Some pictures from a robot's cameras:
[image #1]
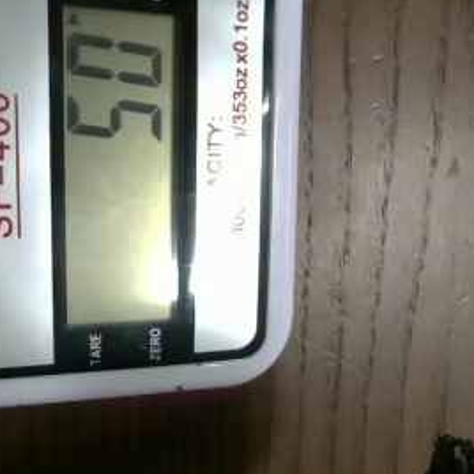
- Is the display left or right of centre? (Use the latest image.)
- left
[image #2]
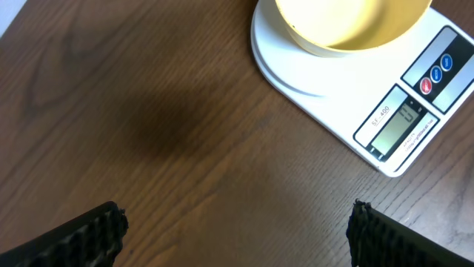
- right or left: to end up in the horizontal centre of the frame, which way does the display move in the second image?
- left
